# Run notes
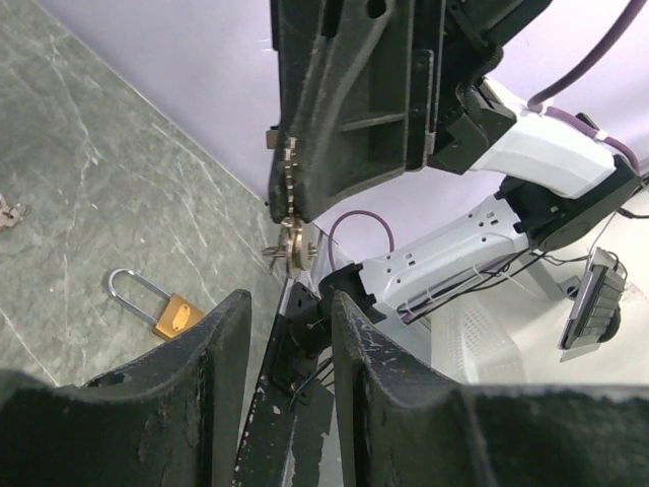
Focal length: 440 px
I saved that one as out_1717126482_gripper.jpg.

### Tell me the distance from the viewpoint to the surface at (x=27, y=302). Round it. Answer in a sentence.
In camera coordinates, the surface at (x=27, y=302) has a depth of 39cm.

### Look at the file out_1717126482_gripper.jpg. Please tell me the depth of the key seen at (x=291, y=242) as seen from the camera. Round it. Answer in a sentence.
Relative to the camera, the key seen at (x=291, y=242) sits at a depth of 14cm.

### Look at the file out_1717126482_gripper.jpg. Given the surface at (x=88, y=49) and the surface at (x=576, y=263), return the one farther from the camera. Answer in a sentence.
Between the surface at (x=576, y=263) and the surface at (x=88, y=49), the one that lies farther from the camera is the surface at (x=576, y=263).

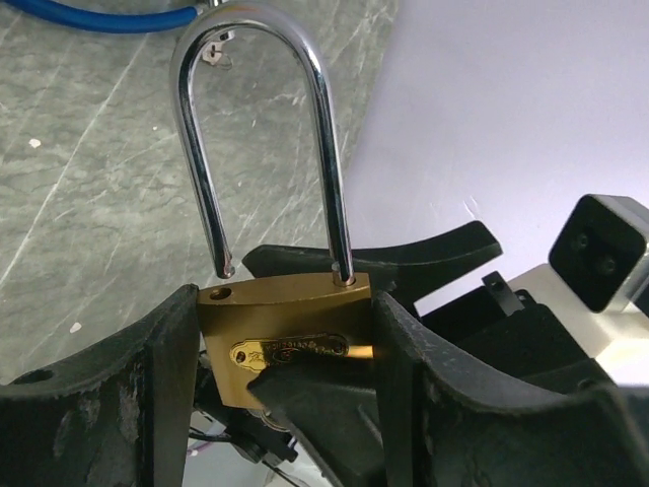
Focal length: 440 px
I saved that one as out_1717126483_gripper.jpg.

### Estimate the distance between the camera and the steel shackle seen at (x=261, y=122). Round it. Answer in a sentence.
The camera sees the steel shackle seen at (x=261, y=122) at a depth of 48cm.

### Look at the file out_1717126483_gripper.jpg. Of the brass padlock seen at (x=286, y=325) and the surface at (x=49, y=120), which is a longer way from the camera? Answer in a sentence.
Between the brass padlock seen at (x=286, y=325) and the surface at (x=49, y=120), the object deeper in the scene is the surface at (x=49, y=120).

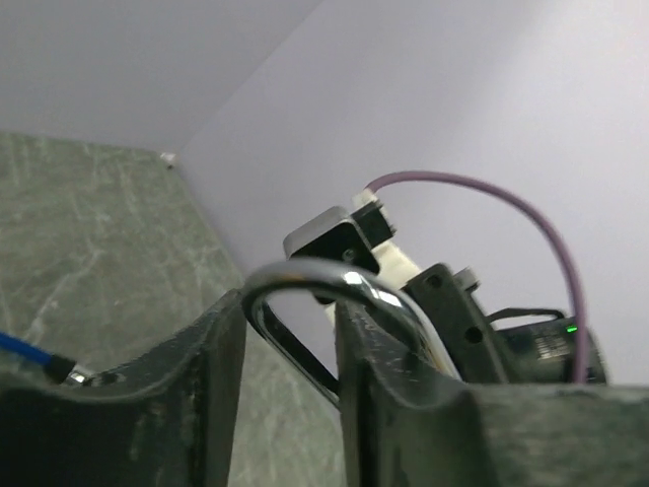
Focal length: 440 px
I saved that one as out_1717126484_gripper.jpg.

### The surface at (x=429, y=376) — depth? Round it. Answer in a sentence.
The camera sees the surface at (x=429, y=376) at a depth of 8cm.

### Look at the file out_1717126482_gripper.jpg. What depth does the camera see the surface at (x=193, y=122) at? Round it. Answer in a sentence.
The range from the camera to the surface at (x=193, y=122) is 77cm.

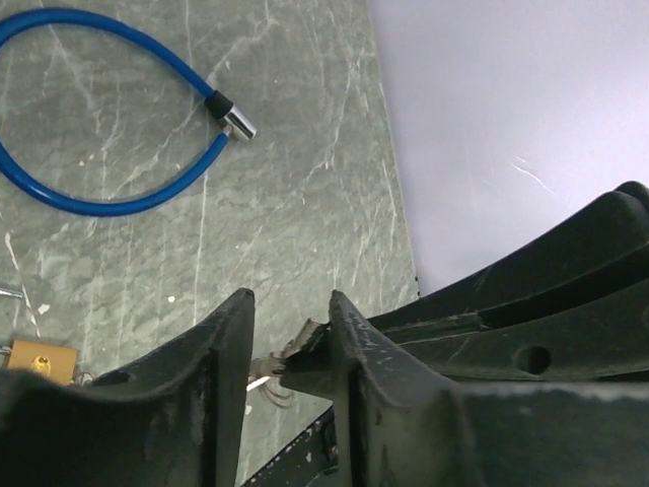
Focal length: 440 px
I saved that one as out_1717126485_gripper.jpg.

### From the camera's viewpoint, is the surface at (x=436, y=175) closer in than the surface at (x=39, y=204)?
no

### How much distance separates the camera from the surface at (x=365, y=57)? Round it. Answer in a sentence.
The depth of the surface at (x=365, y=57) is 72cm.

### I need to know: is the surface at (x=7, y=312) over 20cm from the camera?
yes

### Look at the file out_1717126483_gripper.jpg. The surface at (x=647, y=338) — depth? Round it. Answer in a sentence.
In camera coordinates, the surface at (x=647, y=338) has a depth of 19cm.

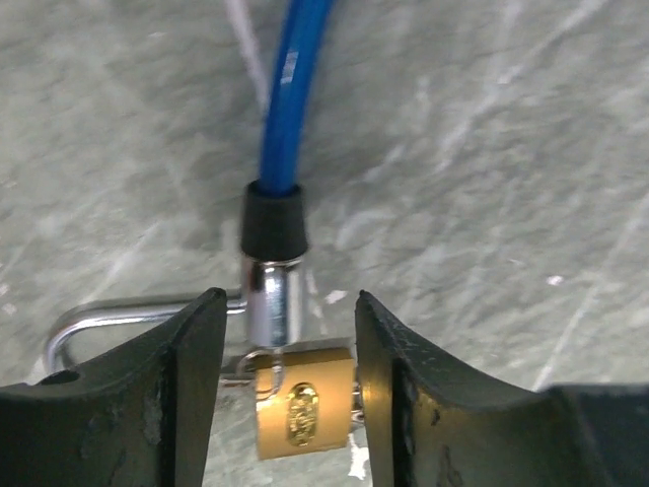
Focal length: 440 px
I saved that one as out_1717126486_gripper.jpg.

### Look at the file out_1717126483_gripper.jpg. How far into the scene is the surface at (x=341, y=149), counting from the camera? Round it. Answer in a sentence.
In camera coordinates, the surface at (x=341, y=149) has a depth of 67cm.

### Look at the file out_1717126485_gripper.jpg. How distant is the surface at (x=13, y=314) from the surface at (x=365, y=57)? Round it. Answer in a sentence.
The straight-line distance between the surface at (x=365, y=57) and the surface at (x=13, y=314) is 62cm.

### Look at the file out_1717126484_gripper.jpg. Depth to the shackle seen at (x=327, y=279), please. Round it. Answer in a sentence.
From where the picture was taken, the shackle seen at (x=327, y=279) is about 14cm away.

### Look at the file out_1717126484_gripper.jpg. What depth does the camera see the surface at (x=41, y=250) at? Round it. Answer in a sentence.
The estimated depth of the surface at (x=41, y=250) from the camera is 49cm.

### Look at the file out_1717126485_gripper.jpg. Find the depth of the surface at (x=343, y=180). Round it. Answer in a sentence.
The camera is separated from the surface at (x=343, y=180) by 65cm.

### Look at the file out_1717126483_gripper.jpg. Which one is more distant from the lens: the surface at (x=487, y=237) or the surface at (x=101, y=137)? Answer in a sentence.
When the surface at (x=487, y=237) and the surface at (x=101, y=137) are compared by camera distance, the farther is the surface at (x=101, y=137).

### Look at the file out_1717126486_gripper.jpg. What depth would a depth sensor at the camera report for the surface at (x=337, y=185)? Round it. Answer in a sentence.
The camera is separated from the surface at (x=337, y=185) by 16cm.

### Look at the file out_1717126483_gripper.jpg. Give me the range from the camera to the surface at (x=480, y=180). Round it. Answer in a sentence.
The scene depth at the surface at (x=480, y=180) is 67cm.

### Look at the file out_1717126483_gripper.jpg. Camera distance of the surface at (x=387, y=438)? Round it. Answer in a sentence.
The surface at (x=387, y=438) has a depth from the camera of 11cm.

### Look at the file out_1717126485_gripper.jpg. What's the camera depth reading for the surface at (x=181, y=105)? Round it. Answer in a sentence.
The surface at (x=181, y=105) appears at a camera distance of 44cm.

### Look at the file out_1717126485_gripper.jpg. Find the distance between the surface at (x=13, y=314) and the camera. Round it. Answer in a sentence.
Looking through the camera, the surface at (x=13, y=314) is about 31cm away.

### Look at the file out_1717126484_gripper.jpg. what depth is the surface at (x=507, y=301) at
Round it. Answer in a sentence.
The z-distance from the camera to the surface at (x=507, y=301) is 67cm.

